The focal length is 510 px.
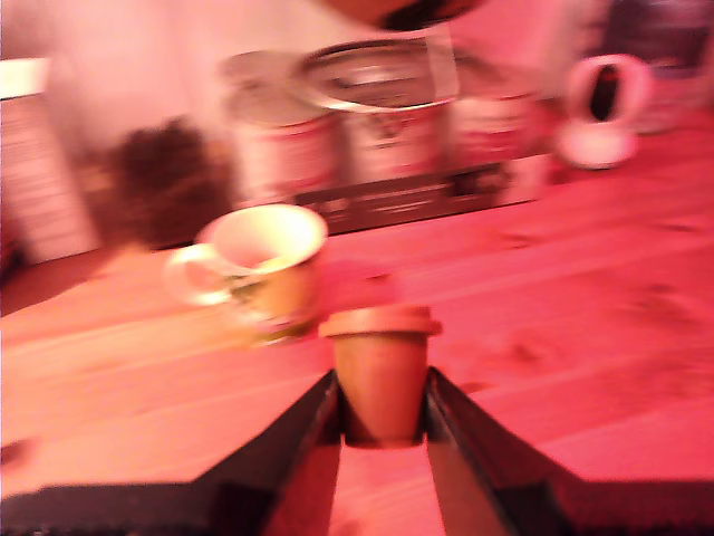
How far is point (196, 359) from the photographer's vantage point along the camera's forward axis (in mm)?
381

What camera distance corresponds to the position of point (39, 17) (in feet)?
1.524

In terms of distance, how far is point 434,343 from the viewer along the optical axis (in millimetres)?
388

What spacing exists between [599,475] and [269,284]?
0.237 metres

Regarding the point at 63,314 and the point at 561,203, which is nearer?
the point at 63,314

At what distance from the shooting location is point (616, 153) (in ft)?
1.866

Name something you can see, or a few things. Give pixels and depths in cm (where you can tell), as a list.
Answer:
- tan coffee capsule (380, 369): 11.4 cm
- yellowish coffee cup (268, 268)
- table (579, 336): 39.0 cm

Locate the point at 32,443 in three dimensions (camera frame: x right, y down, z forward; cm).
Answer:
(-21.0, 11.4, 33.1)

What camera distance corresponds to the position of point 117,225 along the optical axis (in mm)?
525

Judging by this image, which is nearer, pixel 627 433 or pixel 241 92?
pixel 627 433

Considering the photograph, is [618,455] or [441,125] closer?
[618,455]

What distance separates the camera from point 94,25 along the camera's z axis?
0.486 meters

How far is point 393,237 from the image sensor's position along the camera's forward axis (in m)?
0.499

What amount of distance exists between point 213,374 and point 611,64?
1.591 feet

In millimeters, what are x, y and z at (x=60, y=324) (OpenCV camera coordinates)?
(-240, 46, 416)

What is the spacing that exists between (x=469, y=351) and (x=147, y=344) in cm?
24.7

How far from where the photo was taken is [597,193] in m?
0.547

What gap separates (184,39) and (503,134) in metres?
0.334
